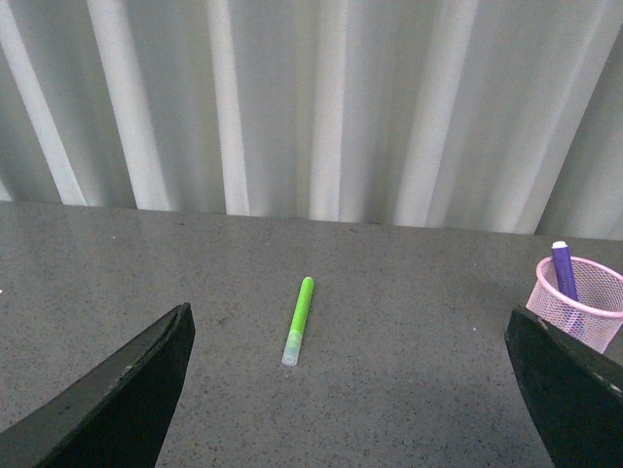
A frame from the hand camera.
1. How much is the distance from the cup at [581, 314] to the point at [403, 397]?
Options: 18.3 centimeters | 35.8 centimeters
18.3 centimeters
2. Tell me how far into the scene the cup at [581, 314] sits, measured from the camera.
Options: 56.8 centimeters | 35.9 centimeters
35.9 centimeters
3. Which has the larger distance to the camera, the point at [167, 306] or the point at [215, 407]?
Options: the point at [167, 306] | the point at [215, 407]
the point at [167, 306]
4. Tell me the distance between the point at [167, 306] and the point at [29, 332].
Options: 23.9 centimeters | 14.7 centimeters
14.7 centimeters
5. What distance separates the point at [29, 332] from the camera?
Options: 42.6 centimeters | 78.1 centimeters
42.6 centimeters
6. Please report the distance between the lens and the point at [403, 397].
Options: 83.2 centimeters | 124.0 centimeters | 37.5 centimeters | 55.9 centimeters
37.5 centimeters
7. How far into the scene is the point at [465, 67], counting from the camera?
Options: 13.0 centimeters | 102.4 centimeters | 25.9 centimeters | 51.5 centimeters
51.5 centimeters
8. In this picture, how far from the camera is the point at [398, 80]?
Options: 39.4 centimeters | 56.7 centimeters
56.7 centimeters
